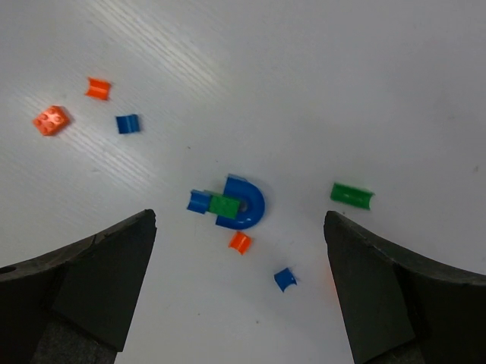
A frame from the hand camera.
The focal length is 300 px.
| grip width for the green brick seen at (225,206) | 1.6 cm |
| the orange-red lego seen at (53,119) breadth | 2.6 cm |
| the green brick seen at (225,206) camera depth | 24.8 cm |
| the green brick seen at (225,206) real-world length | 2.4 cm |
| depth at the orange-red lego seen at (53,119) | 25.8 cm |
